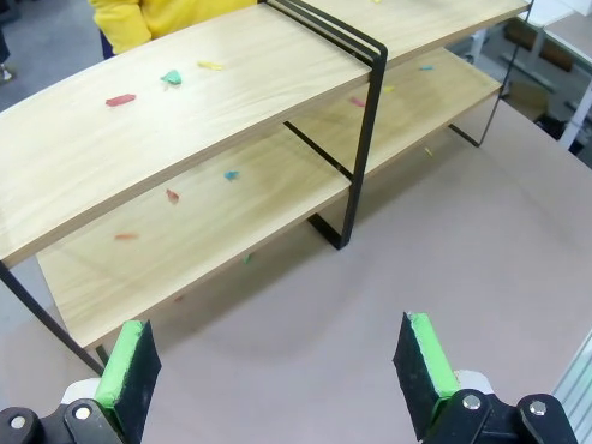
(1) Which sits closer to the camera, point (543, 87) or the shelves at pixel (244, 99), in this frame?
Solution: shelves at pixel (244, 99)
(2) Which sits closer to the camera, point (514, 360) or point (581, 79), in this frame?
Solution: point (514, 360)
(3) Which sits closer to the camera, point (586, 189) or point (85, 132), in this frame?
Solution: point (85, 132)
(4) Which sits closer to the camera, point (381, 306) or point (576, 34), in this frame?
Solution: point (381, 306)
